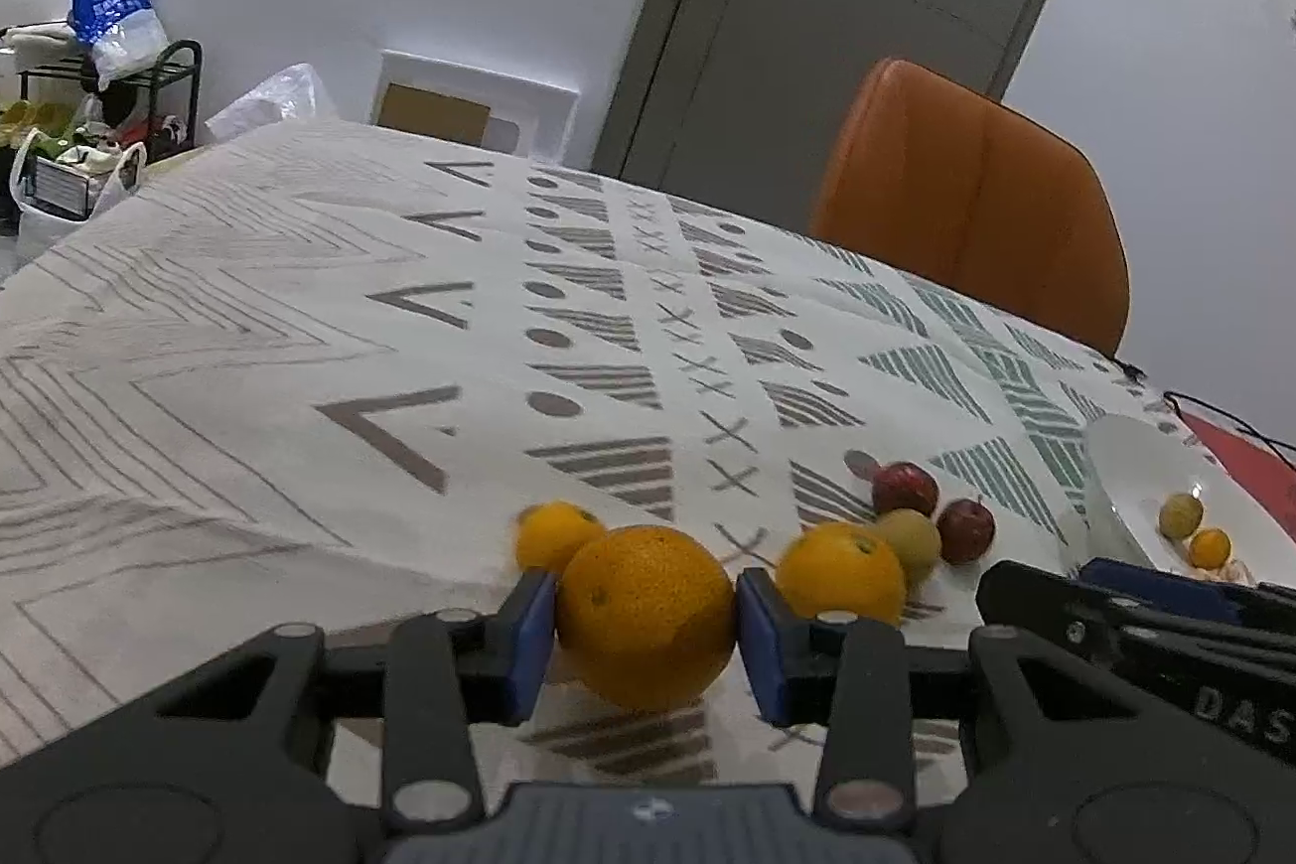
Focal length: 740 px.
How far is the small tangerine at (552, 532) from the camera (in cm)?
18.9
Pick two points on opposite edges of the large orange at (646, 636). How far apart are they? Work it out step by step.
Real size ~ 3.7 cm
Endpoints: (646, 526), (646, 712)
Apparent size = 712 - 526 = 186 px
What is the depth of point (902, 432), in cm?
31.4
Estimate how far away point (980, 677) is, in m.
0.09
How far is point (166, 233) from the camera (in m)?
0.26
